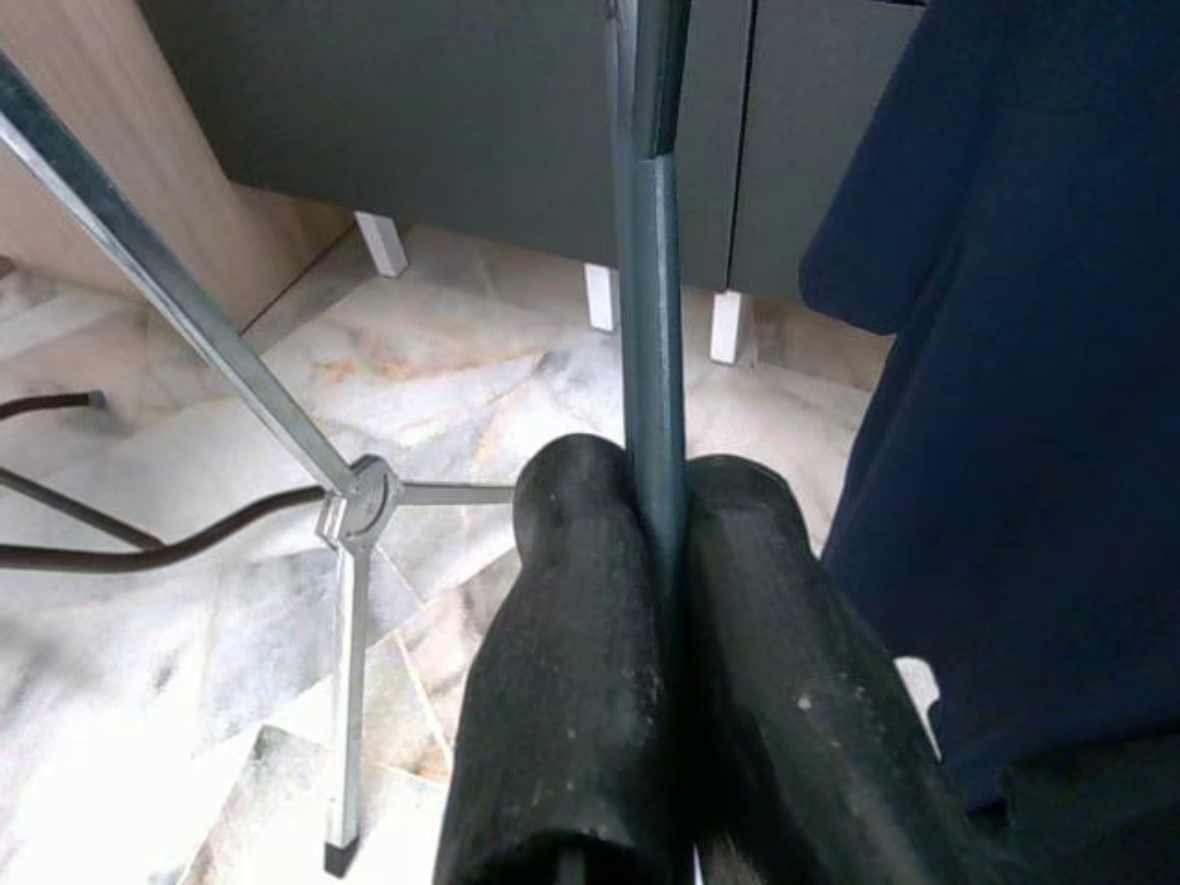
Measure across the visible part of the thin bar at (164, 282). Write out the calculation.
Actual size ≈ 2.7 cm
Opposite edges: (146, 298), (183, 267)
Apparent size = √((183 - 146)² + (298 - 267)²) = 48 px
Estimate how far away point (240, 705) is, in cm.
82.1
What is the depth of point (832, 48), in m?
0.60
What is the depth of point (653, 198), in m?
0.08
